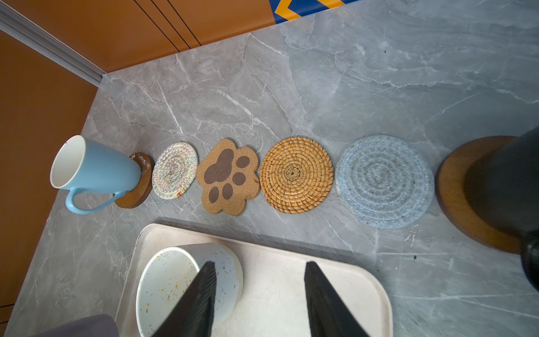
Prompt: camera to the brown disc coaster seen at [296, 167] distance pls
[cm] A rough figure will do. Tell me briefly.
Response: The brown disc coaster seen at [296, 167] has a depth from the camera of 27 cm.

Prompt: How far are the gripper fingertips from the light blue cup seen at [90, 167] (cm)? A rough figure will do. Tell me briefly.
Response: The light blue cup seen at [90, 167] lies roughly 34 cm from the fingertips.

Prompt: is the brown disc coaster seen at [296, 167] more right than the gripper fingers
Yes or no?
Response: yes

